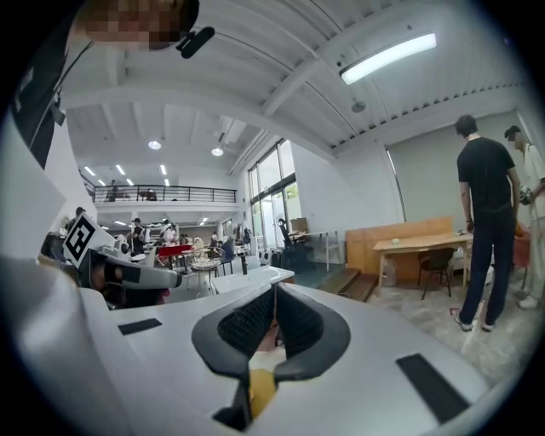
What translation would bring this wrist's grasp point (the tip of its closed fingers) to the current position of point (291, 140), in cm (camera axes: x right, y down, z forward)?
(26.9, -146.3, 195.7)

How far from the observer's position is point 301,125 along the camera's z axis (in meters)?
2.04

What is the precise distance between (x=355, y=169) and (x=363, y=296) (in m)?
2.44

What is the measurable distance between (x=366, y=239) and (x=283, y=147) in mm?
4447

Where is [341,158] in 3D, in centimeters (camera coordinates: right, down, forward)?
(152.2, -142.1, 266.2)

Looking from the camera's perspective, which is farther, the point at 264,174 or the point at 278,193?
the point at 264,174

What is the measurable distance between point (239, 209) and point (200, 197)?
2.22 meters

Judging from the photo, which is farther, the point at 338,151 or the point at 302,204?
the point at 302,204

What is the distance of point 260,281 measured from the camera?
3.257 feet

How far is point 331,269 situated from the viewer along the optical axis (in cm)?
236.7

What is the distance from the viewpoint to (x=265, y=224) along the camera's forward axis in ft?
19.29

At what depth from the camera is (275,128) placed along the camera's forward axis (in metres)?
1.74

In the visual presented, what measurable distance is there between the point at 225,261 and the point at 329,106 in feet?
10.67

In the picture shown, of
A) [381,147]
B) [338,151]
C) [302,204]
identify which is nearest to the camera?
[381,147]

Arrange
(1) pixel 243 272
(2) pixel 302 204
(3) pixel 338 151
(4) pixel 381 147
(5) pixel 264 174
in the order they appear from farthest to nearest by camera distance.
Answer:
1. (5) pixel 264 174
2. (2) pixel 302 204
3. (3) pixel 338 151
4. (4) pixel 381 147
5. (1) pixel 243 272

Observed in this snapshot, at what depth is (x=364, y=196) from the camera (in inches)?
91.94

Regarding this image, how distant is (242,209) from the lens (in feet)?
22.88

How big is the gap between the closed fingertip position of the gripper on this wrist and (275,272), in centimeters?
116.6

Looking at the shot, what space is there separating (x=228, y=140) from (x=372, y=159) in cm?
561.3

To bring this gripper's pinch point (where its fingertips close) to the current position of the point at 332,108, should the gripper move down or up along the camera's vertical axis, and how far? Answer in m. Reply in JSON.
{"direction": "up", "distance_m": 1.863}

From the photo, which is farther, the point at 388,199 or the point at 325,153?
the point at 325,153

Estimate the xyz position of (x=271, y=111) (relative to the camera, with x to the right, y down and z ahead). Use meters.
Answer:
(-0.077, -1.477, 1.446)

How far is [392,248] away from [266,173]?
538.7cm

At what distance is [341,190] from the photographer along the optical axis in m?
2.73

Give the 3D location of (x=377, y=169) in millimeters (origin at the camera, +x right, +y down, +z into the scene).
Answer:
(2017, -994, 2094)

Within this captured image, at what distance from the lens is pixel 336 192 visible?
2.83m

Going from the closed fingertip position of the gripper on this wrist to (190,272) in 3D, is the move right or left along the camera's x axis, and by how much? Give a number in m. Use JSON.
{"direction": "left", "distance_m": 2.326}
